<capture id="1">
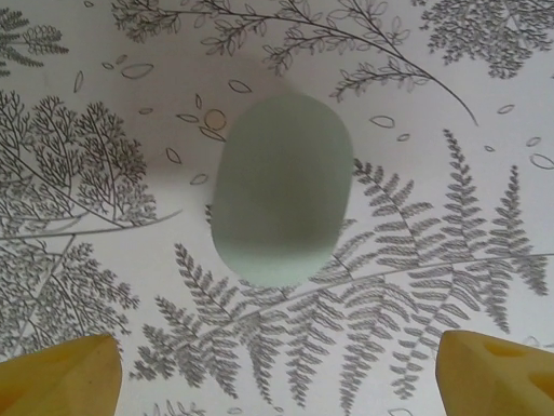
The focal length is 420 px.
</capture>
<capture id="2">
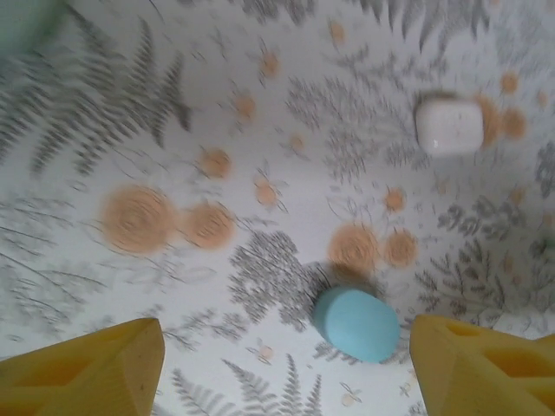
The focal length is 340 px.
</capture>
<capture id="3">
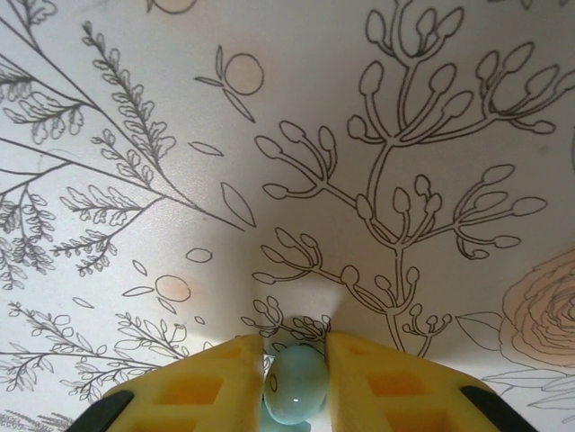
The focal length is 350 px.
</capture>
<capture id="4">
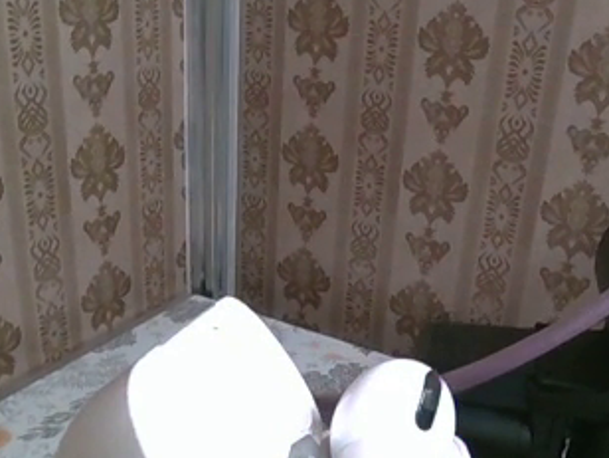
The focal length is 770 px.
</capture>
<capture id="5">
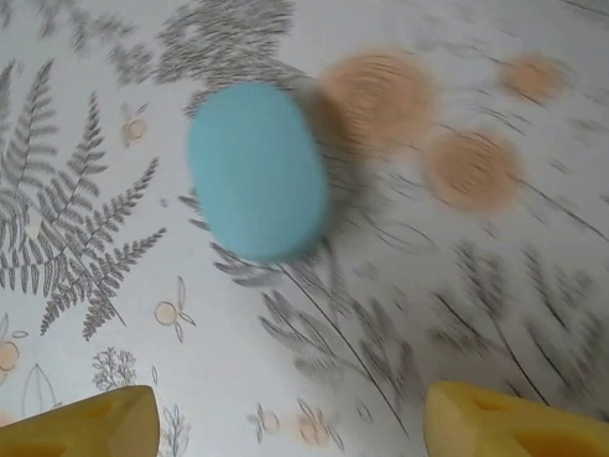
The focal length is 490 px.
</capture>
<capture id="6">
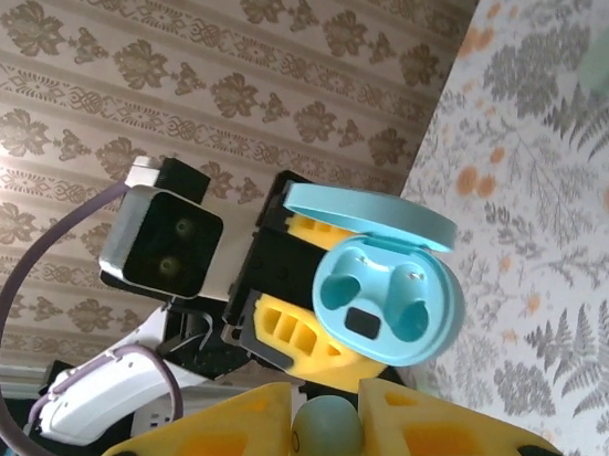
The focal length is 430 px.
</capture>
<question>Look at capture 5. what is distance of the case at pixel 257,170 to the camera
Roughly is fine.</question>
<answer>0.15 m.</answer>
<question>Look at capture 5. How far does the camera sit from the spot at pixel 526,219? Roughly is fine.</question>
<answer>0.16 m.</answer>
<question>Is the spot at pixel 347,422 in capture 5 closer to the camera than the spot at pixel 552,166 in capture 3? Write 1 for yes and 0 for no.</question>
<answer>0</answer>
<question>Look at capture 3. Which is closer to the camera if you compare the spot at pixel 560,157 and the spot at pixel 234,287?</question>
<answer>The spot at pixel 560,157.</answer>
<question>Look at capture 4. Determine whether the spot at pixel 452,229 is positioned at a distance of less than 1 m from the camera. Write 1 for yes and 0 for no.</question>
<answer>1</answer>
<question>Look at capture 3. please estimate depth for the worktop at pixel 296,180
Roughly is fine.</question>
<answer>0.07 m.</answer>
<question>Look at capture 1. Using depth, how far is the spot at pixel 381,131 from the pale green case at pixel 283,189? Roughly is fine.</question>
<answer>0.05 m.</answer>
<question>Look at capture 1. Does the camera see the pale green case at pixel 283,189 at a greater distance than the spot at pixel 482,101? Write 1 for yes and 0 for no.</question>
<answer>0</answer>
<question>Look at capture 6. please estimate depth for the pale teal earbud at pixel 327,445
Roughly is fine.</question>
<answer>0.08 m.</answer>
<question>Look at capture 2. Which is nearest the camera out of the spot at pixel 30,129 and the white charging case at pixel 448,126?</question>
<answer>The spot at pixel 30,129.</answer>
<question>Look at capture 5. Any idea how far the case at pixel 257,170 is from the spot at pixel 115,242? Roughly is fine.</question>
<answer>0.07 m.</answer>
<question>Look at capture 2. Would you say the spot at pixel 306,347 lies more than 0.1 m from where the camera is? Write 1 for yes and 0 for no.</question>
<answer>1</answer>
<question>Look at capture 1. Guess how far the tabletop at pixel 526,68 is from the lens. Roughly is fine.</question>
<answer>0.15 m.</answer>
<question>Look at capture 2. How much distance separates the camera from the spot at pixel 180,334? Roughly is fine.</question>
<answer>0.20 m.</answer>
